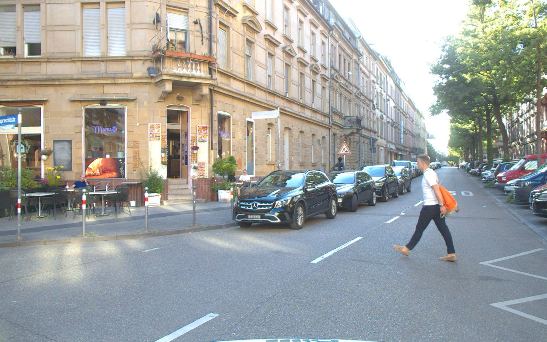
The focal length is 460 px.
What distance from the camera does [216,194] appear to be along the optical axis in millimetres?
19384

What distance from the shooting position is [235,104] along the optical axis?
71.7 ft

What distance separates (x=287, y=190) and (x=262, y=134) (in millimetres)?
13028

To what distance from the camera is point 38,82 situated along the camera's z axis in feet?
59.4

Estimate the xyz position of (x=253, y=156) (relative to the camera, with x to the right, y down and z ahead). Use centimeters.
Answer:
(-130, -58, 2407)

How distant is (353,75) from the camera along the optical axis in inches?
1858

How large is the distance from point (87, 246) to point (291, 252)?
14.9 feet

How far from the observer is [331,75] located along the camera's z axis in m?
38.4

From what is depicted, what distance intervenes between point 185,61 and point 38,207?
7327 mm

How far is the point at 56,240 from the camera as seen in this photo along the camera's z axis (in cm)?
1039

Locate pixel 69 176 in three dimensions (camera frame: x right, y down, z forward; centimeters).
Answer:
(-823, 30, 1819)

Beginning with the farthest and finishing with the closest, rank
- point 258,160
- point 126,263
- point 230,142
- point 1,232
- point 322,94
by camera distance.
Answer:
point 322,94
point 258,160
point 230,142
point 1,232
point 126,263

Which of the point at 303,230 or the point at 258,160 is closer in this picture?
the point at 303,230

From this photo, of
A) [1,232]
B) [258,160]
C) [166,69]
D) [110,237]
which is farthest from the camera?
[258,160]

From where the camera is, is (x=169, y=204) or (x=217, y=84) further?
(x=217, y=84)

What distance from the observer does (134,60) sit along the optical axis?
1796 centimetres

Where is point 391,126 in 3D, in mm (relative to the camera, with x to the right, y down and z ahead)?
(18688, -6556, 75728)

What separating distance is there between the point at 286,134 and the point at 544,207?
18.7 m

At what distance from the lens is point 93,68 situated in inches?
715

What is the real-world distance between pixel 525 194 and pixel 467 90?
1361 centimetres

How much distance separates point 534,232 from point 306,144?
2178 centimetres

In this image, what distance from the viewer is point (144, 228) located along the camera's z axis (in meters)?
11.9

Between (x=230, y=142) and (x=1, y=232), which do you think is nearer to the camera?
(x=1, y=232)
